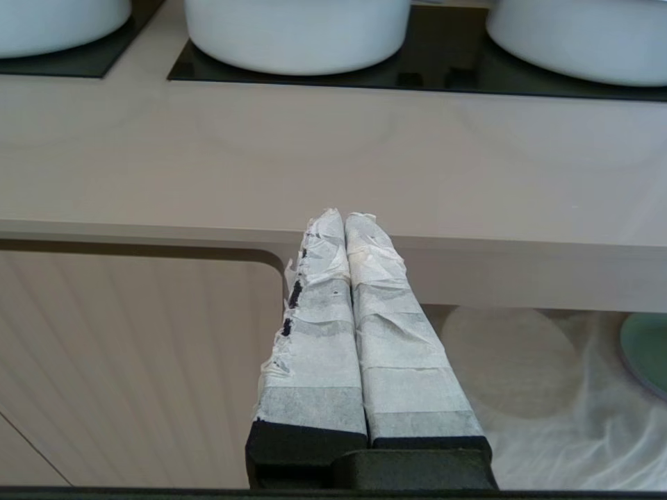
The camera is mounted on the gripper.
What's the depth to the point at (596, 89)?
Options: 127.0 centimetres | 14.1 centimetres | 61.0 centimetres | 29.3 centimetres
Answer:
61.0 centimetres
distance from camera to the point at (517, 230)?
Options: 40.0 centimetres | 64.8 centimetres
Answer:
40.0 centimetres
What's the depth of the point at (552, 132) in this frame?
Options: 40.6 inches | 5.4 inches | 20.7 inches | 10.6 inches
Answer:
20.7 inches
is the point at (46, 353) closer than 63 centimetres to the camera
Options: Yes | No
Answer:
Yes
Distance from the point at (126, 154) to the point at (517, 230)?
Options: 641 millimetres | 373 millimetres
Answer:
373 millimetres
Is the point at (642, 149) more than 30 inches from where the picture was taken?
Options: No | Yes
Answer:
No
